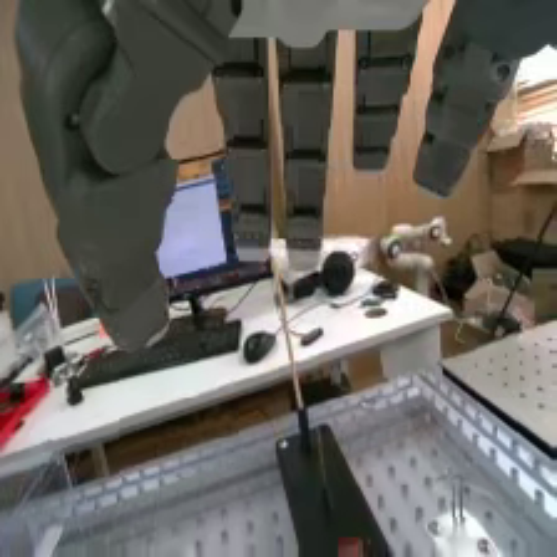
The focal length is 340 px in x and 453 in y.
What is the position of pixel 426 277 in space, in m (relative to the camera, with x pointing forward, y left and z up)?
(2.541, -1.079, 0.001)

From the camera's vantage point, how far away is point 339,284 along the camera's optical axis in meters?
1.05

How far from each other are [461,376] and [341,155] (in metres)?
2.27

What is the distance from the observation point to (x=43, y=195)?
2.37 meters

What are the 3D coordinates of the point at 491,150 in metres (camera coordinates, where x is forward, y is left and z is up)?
(2.790, -1.726, 0.791)

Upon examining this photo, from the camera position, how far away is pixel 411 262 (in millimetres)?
2528

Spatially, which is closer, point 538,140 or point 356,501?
point 356,501

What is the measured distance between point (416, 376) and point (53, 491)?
46.0 cm

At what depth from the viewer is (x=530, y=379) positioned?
42.0 cm

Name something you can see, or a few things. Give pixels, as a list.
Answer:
- tall stick [289,354]

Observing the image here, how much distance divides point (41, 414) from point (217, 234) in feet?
1.83

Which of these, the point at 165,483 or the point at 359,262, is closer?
the point at 165,483

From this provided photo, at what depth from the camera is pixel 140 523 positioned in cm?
35.0

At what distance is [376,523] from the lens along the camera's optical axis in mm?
285

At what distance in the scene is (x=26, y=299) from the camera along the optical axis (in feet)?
7.32

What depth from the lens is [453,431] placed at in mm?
370

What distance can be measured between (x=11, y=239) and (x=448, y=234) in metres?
3.39
